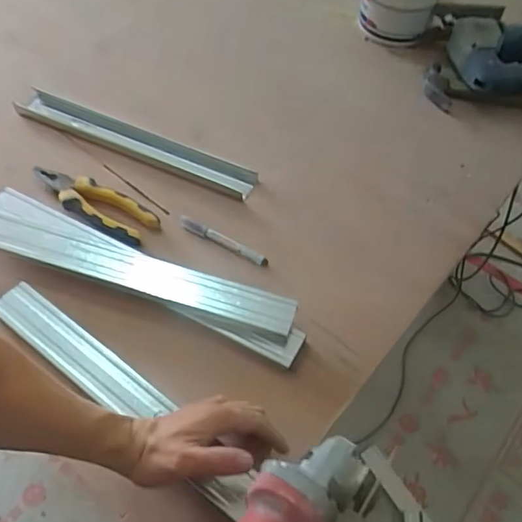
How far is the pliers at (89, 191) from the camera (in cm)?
67.3
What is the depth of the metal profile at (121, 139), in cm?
75.3
